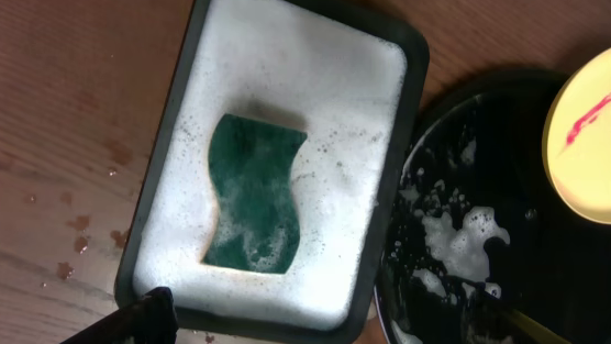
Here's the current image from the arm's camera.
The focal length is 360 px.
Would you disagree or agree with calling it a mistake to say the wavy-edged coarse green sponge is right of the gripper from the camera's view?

Agree

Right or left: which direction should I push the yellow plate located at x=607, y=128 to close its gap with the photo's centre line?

Left

